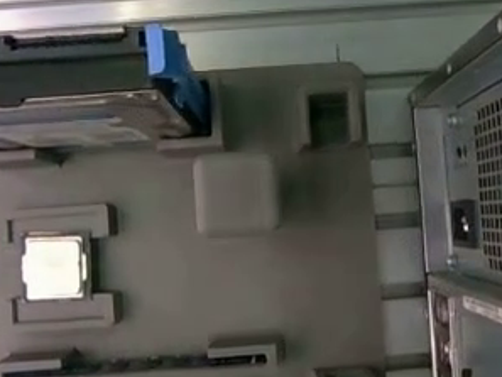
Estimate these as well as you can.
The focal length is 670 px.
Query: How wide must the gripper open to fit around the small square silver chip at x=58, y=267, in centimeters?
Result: Around 3.6 cm, I'd say.
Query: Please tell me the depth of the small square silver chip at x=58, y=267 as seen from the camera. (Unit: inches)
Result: Roughly 13.9 in.
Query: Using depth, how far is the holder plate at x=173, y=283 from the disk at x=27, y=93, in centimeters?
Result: About 16.9 cm, straight-line.
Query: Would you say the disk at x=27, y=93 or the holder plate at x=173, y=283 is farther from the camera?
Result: The holder plate.
